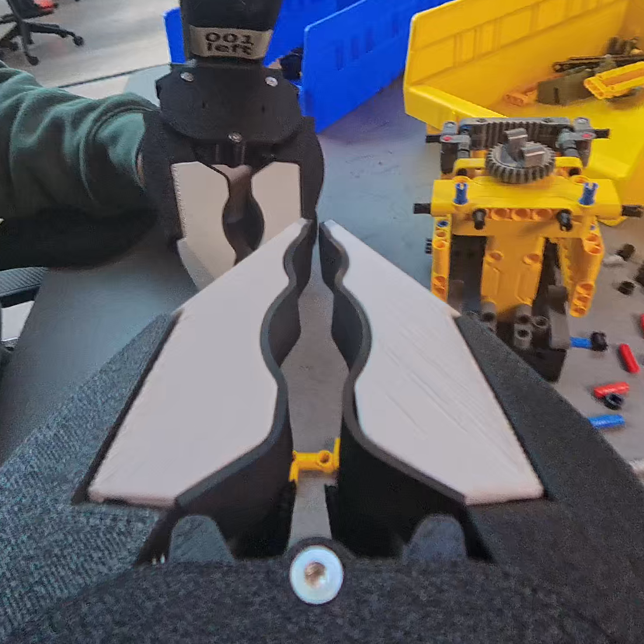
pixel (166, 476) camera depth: 6.8 cm
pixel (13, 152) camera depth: 33.5 cm
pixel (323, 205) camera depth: 37.4 cm
